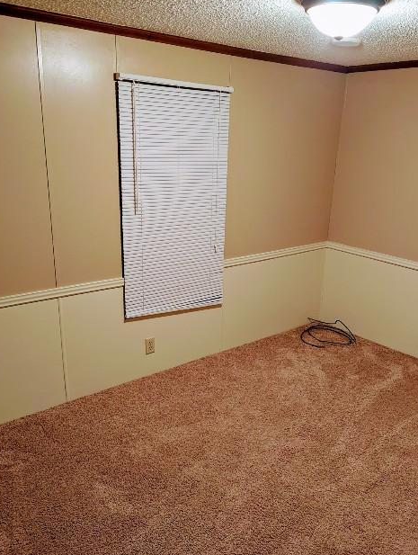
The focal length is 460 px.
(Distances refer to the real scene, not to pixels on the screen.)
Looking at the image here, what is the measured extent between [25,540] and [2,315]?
1.22 metres

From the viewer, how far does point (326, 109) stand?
392 cm

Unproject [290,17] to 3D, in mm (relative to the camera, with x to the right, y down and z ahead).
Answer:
(401, -1268, 2299)

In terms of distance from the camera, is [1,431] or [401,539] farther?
[1,431]

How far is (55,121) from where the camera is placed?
2.64 meters

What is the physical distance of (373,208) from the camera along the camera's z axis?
12.9 feet

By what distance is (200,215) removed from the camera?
3.37 meters

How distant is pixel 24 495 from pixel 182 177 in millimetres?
2118

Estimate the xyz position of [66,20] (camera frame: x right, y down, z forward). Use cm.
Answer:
(-75, -136, 253)

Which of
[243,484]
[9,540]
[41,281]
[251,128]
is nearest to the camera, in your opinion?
[9,540]

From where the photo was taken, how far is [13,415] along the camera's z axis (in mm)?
2879

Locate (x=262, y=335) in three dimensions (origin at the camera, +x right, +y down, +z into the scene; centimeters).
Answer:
(49, 52, 412)

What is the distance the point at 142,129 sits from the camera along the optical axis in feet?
9.61

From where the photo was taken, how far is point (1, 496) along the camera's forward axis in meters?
2.27

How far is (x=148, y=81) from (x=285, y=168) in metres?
1.39

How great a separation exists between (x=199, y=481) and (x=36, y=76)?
7.61 feet

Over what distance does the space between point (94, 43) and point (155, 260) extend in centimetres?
135

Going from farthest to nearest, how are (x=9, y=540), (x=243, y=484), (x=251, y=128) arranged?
1. (x=251, y=128)
2. (x=243, y=484)
3. (x=9, y=540)

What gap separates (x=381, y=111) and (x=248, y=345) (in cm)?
221

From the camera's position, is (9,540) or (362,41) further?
(362,41)

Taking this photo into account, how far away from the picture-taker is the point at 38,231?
272 centimetres

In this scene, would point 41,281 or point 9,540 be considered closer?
point 9,540

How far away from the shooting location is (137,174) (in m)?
2.98
